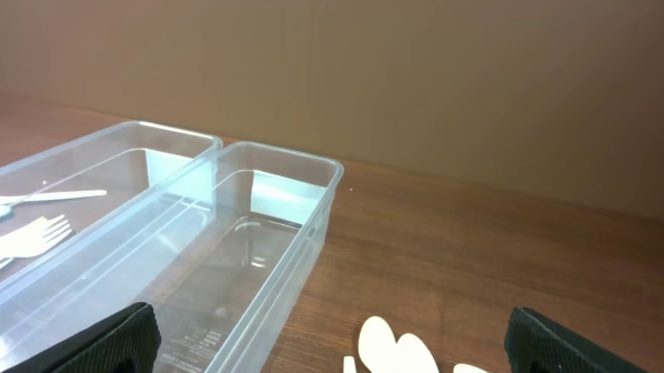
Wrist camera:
In this photo, of the spot at (x=179, y=163) and the spot at (x=370, y=10), the more distant one is the spot at (x=370, y=10).
In this photo, of the spot at (x=525, y=82) and the spot at (x=218, y=274), the more distant one is the spot at (x=525, y=82).
In this photo, of the spot at (x=630, y=67) and the spot at (x=34, y=290), the more distant one is the spot at (x=630, y=67).
The spot at (x=268, y=37) appears at a camera distance of 576 mm.
